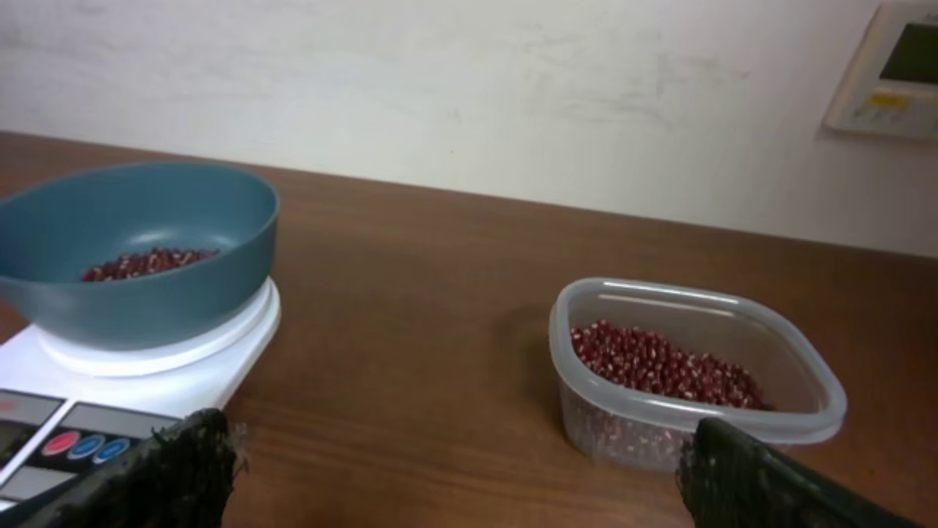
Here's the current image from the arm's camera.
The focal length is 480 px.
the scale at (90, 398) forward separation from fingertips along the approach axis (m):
0.144
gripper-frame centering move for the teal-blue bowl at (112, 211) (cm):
left 26.8, then down 4.1
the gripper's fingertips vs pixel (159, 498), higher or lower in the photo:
higher
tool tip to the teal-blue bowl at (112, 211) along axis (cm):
26.5
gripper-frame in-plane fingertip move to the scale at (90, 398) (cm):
left 22.0, then down 11.5
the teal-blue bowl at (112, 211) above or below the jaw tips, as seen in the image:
above
